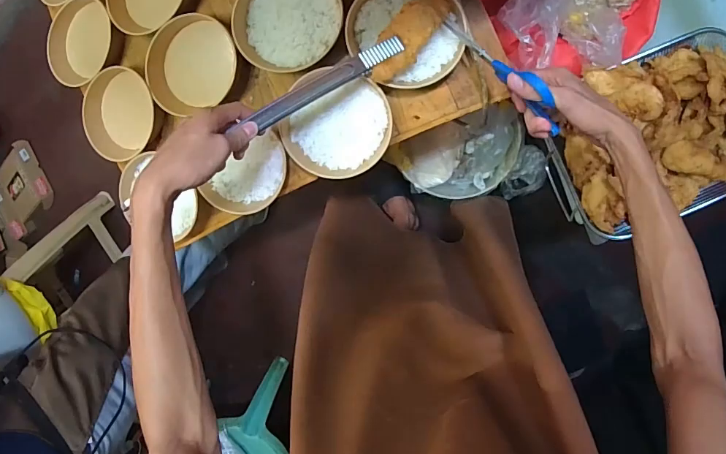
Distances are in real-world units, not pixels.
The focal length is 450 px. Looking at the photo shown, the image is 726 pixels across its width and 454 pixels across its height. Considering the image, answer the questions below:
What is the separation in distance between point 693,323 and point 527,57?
395 mm

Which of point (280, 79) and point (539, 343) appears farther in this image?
point (280, 79)

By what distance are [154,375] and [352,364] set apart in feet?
0.649

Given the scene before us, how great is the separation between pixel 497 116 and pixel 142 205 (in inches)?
28.92

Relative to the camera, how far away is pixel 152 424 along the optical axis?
1.123 feet

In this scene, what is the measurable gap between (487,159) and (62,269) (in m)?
1.687

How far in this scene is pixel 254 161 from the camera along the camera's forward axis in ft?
2.035

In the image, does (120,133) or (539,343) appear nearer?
(539,343)

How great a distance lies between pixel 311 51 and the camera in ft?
1.821

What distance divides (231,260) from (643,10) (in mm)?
1385

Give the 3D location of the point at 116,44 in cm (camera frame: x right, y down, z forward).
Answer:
(-37.3, -28.1, 56.1)

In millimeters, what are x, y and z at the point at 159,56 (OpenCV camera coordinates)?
(-299, -254, 576)

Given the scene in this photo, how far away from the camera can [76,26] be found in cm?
56.7

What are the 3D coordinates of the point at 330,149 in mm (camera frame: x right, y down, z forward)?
(-44, -105, 601)

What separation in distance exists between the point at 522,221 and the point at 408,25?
115.0 cm

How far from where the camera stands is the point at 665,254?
1.177ft

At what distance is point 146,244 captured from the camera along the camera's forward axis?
370 mm

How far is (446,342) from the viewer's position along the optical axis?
0.506 m

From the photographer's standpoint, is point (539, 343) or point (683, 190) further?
point (683, 190)

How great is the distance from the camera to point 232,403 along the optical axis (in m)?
1.779

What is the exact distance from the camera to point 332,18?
0.540m
